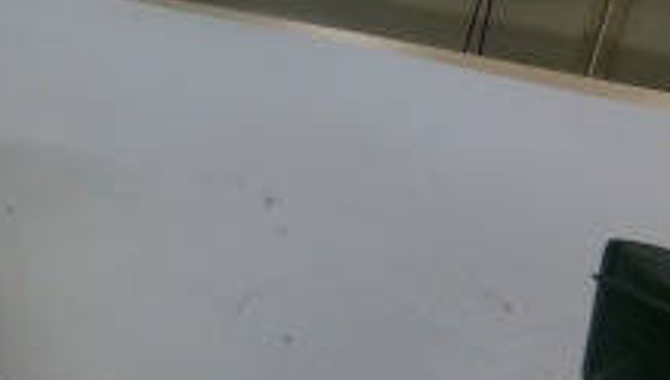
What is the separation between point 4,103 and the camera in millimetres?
354

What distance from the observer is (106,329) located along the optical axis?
0.205 metres

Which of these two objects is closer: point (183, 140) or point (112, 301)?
point (112, 301)

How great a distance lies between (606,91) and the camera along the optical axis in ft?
1.607

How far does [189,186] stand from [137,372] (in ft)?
0.375

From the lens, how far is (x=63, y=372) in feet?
0.610

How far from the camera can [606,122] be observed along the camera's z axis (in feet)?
1.287

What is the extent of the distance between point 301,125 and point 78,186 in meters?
0.126

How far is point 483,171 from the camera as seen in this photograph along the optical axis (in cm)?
32.8

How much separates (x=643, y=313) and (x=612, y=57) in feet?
4.910

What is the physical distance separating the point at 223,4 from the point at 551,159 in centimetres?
146.6

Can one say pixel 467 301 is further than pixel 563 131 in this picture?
No

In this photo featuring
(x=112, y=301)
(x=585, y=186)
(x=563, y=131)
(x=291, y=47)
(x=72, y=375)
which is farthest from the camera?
(x=291, y=47)

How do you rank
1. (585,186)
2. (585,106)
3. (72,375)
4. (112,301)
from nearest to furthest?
1. (72,375)
2. (112,301)
3. (585,186)
4. (585,106)

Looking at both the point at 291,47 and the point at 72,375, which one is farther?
the point at 291,47

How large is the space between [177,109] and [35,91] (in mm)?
89

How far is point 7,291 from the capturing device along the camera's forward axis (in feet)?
0.706

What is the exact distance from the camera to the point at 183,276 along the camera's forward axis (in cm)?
23.3

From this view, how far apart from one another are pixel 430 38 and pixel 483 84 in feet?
3.812

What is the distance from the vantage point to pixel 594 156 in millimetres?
354

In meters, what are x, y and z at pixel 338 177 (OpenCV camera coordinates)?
(0.000, -0.005, 0.309)

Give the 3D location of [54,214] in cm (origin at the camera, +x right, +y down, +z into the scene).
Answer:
(-11.4, 1.0, 25.9)

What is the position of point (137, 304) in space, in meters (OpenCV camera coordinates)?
(-0.066, 0.038, 0.217)
